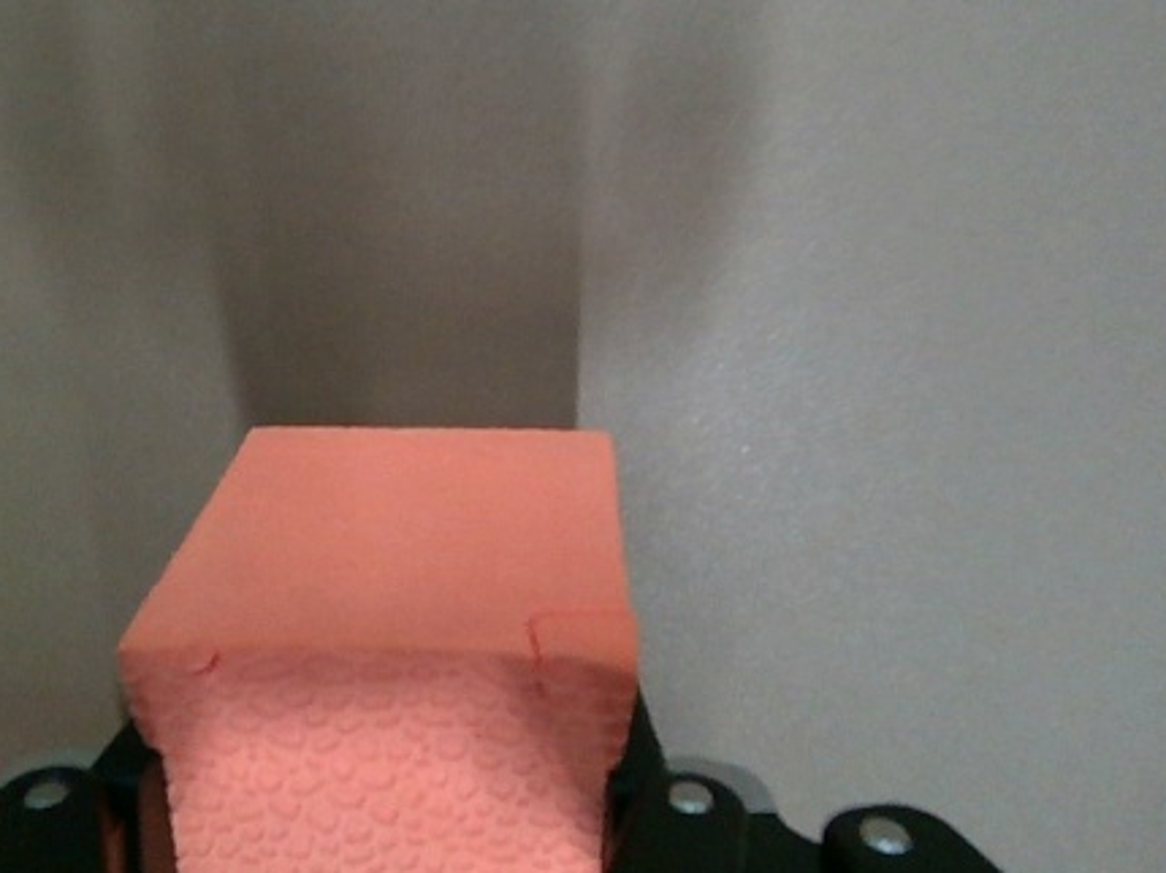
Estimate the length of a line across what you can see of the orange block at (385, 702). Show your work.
True size ≈ 5.8 cm
Edges: (131, 702), (630, 702)
Size in the image = 630 - 131 = 499 px
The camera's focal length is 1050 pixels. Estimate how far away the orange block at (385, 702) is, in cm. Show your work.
Depth = focal length * true size / size in the image = 1050 * 5.8 / 499 = 12.2 cm
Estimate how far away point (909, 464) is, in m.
0.203
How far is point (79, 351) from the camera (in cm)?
21.5
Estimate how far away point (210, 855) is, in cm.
12.7
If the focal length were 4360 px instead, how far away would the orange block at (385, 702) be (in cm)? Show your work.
Depth = focal length * true size / size in the image = 4360 * 5.8 / 499 = 50.7 cm
